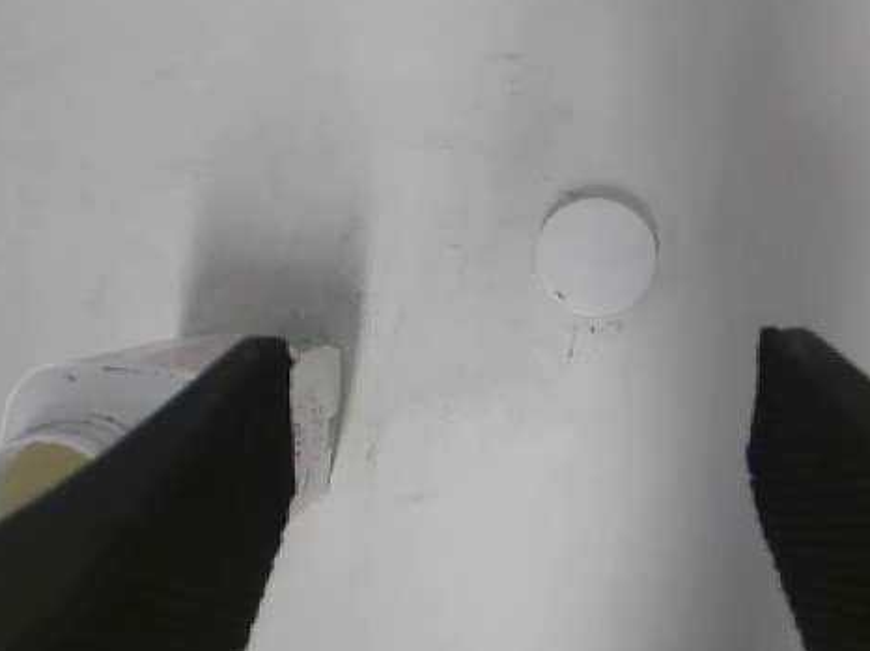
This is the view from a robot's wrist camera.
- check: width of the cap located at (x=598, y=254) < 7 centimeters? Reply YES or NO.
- YES
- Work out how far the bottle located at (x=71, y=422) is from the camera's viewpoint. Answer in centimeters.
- 20.3 centimeters
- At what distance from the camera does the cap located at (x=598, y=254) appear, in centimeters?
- 29.7 centimeters
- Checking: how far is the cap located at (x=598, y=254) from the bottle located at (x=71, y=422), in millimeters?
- 158 millimeters
